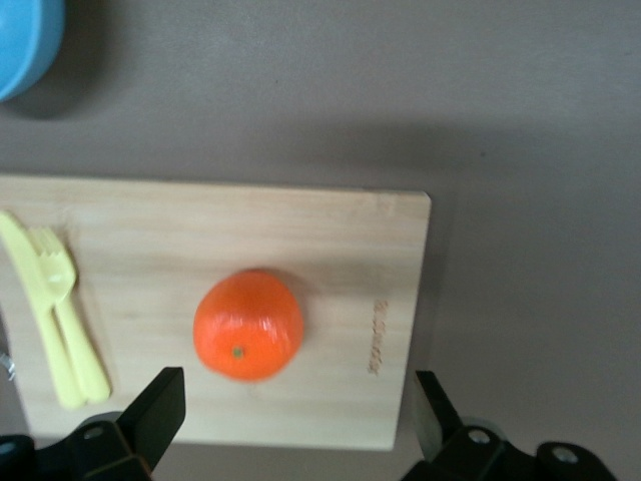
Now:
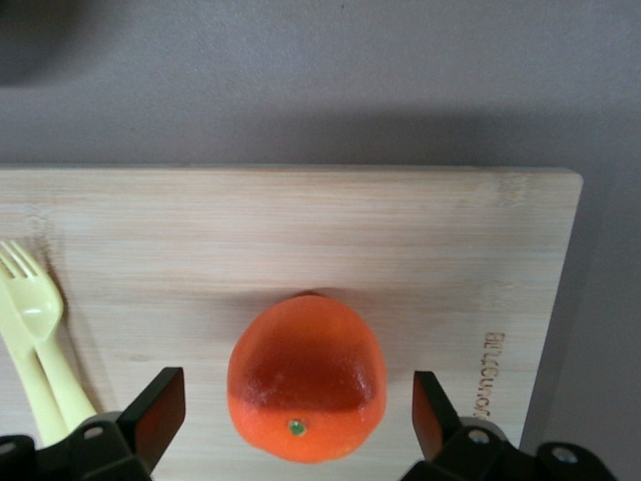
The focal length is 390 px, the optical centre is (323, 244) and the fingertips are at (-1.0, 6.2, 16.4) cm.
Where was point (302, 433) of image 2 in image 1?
[241, 358]
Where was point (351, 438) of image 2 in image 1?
[273, 363]
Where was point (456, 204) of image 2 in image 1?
[350, 213]
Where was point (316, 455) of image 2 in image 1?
[251, 374]
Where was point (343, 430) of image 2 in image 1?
[268, 356]
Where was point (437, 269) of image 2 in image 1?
[339, 256]
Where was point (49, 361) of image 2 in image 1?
[64, 316]
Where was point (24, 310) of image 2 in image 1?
[48, 277]
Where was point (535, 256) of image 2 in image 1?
[404, 249]
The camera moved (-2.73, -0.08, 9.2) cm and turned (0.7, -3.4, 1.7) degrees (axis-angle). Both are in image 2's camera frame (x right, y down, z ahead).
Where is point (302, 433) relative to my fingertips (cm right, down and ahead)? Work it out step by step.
Same point in image 1: (241, 358)
Lens distortion: small
Without the rotation = (241, 358) rotated by (-0.7, 3.4, -1.7) degrees = (268, 364)
Disparity in y = 364 − 433 = -69 px
Pixels from centre = 364 − 244 = 120 px
Depth = (focal length × move down − pixels from centre × move ahead) / disparity = (390 × (-0.08) − 120 × 9.2) / (-69) = (-31.2 − 1104) / (-69) = -1135.2 / (-69) = 16.5 cm
Right of the camera = (x − centre x) × depth / focal length = (302 − 323) × 16.5 / 390 = -0.9 cm
Down from the camera = (y − centre y) × depth / focal length = (433 − 244) × 16.5 / 390 = 8.0 cm
Offset = (right, down, depth) − fingertips = (-0.9, 8.0, 16.5) − (-1.0, 6.2, 16.4) = (0.1, 1.8, 0.1) cm
Between the fingers? maybe
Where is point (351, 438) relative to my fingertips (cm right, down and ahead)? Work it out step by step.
Same point in image 1: (273, 363)
Lens distortion: small
Without the rotation = (273, 363) rotated by (-0.7, 3.4, -1.7) degrees = (300, 369)
Disparity in y = 369 − 438 = -69 px
Pixels from centre = 369 − 244 = 125 px
Depth = (focal length × move down − pixels from centre × move ahead) / disparity = (390 × (-0.08) − 125 × 9.2) / (-69) = (-31.2 − 1150) / (-69) = -1181.2 / (-69) = 17.1 cm
Right of the camera = (x − centre x) × depth / focal length = (351 − 323) × 17.1 / 390 = 1.2 cm
Down from the camera = (y − centre y) × depth / focal length = (438 − 244) × 17.1 / 390 = 8.5 cm
Offset = (right, down, depth) − fingertips = (1.2, 8.5, 17.1) − (-1.0, 6.2, 16.4) = (2.2, 2.3, 0.7) cm
Between the fingers? no
